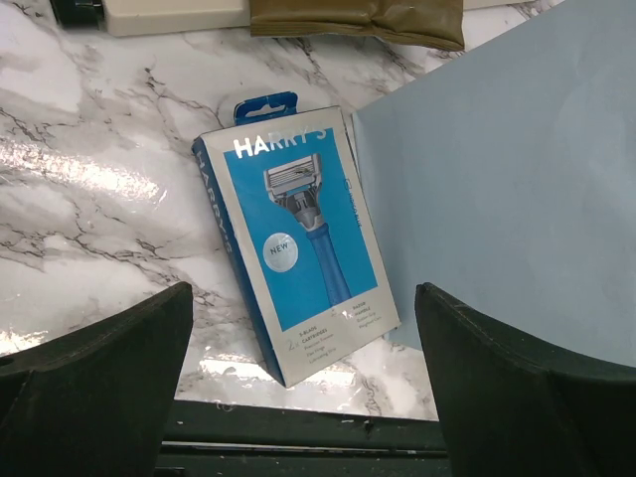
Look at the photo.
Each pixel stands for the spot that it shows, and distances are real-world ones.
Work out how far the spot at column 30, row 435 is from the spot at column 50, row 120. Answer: approximately 9.5 inches
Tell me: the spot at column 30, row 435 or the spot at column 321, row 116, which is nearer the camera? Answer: the spot at column 30, row 435
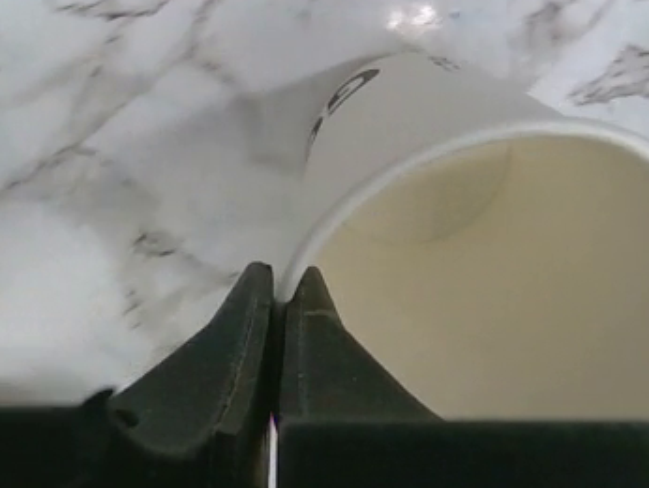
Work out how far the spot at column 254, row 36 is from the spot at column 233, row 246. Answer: approximately 2.6 inches
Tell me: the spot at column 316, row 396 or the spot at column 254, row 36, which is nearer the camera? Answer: the spot at column 316, row 396
